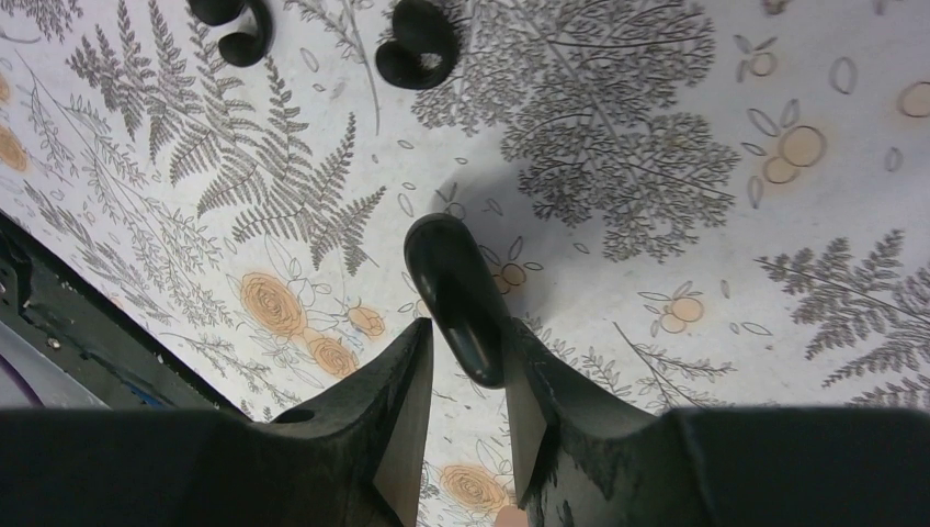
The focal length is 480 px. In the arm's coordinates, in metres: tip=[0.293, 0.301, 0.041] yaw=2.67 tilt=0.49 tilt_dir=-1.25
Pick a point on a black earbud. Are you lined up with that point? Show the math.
Black earbud: pixel (424, 32)
Going straight down, the gripper lands at: (466, 327)
Error right in the picture ~ -0.023 m
Error up in the picture ~ 0.082 m
Picture right, in the arm's axes = (cos(yaw), sin(yaw)) = (cos(2.67), sin(2.67)) = (-0.891, 0.454)
Picture up, in the arm's axes = (-sin(yaw), cos(yaw)) = (-0.454, -0.891)
Move = error right * picture right + error up * picture up = -0.023 * (-0.891, 0.454) + 0.082 * (-0.454, -0.891) = (-0.017, -0.084) m
Target = tip + move = (0.293, 0.301) + (-0.017, -0.084) = (0.276, 0.217) m
Length of the move = sqrt((-0.017)**2 + (-0.084)**2) = 0.086 m
Lined up (within 0.02 m)? 0.086 >= 0.02, so no
